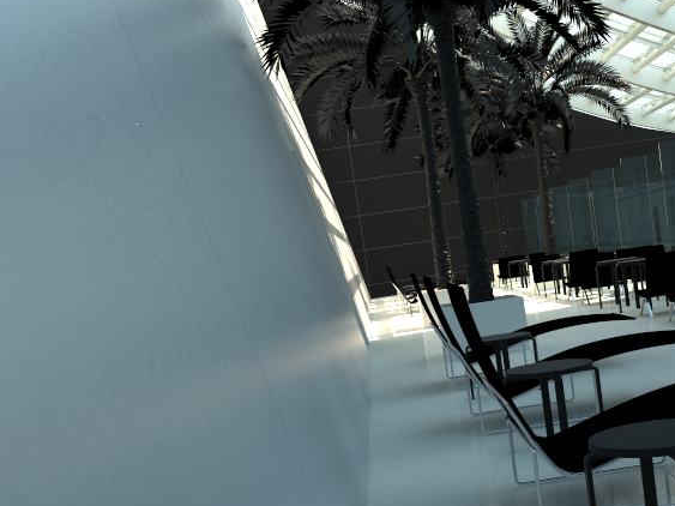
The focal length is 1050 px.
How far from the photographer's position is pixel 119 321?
2.11 m

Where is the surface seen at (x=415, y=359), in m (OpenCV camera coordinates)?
(1.00, 1.37, 13.41)

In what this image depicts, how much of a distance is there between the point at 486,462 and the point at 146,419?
4569 mm

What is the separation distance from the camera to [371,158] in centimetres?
3784

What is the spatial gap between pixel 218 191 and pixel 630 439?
80.3 inches

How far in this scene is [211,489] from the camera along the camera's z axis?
229 cm

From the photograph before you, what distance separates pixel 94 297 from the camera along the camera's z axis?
6.58 ft

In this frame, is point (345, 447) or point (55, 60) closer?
point (55, 60)

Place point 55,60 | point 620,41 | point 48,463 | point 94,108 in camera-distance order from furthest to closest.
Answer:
1. point 620,41
2. point 94,108
3. point 55,60
4. point 48,463

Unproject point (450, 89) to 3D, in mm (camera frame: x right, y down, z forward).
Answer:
(1397, -1987, 13144)

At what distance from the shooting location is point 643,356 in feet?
33.5

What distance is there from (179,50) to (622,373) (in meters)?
5.55

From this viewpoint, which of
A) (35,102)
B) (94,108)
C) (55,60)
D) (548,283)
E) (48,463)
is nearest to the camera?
(48,463)

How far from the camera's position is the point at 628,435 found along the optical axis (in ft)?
12.9

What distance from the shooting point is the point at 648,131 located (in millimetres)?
37494

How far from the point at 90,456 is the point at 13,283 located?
0.28m

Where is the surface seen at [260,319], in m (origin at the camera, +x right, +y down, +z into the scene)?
(-0.31, 0.28, 4.32)

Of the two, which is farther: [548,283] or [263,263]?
[548,283]

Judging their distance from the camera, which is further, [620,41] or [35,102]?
[620,41]

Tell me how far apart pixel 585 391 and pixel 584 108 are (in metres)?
29.9

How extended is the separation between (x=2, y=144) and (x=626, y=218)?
22263mm

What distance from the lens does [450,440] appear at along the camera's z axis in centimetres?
722

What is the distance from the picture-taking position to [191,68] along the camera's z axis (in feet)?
18.2
